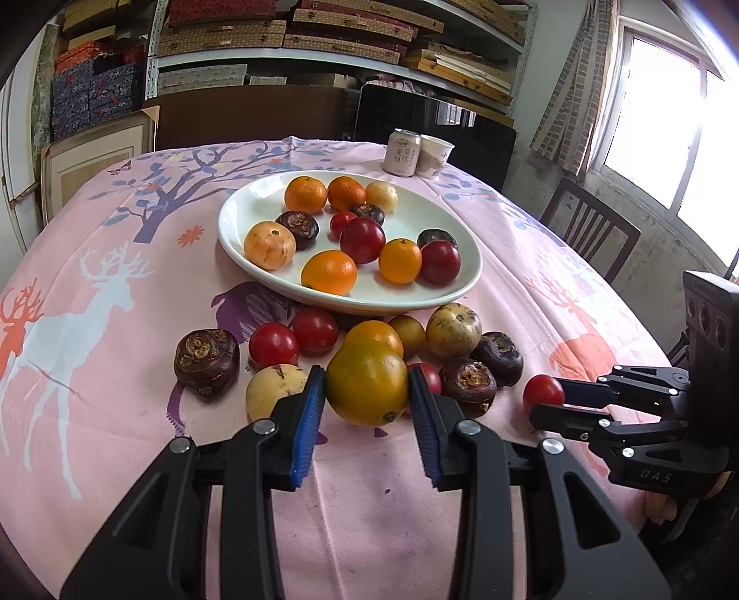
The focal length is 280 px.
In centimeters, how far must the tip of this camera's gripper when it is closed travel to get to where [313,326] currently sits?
5.7

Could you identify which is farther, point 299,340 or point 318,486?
point 299,340

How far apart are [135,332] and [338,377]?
6.37 inches

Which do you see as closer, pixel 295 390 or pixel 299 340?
pixel 295 390

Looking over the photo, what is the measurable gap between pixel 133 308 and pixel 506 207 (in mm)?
583

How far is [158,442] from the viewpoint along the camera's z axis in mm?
110

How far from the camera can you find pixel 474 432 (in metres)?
0.073

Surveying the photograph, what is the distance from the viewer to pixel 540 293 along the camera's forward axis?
28.9 centimetres

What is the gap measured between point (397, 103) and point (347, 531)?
135.6 centimetres

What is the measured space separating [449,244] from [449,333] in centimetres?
9.8

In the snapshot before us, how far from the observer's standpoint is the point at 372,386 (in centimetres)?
10.7

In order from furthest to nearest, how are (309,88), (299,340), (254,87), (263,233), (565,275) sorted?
(309,88), (254,87), (565,275), (263,233), (299,340)

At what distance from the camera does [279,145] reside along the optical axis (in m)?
0.520

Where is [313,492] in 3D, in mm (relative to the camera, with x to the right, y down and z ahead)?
(-26, 94, 117)

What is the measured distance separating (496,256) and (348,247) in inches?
8.12

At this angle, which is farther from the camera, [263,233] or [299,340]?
[263,233]

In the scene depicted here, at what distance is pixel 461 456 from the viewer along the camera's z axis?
0.224 ft

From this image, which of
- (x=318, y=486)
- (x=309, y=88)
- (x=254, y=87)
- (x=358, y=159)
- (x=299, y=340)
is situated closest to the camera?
(x=318, y=486)

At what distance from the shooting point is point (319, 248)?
258 millimetres

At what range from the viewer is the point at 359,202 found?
0.307 meters

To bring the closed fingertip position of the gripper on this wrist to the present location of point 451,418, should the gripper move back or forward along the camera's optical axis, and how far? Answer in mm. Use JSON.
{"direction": "back", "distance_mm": 46}

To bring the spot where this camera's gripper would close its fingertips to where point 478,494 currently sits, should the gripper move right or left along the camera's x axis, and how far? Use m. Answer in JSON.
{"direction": "right", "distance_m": 0.026}

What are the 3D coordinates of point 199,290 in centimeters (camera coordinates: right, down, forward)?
(-13.3, -1.1, 20.1)

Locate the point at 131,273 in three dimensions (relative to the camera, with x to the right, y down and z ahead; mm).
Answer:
(-214, -29, 193)

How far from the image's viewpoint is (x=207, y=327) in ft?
0.585

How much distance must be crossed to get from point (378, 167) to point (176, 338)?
496mm

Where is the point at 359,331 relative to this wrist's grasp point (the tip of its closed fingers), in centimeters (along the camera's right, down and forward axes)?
(-0.3, -1.9, 3.0)
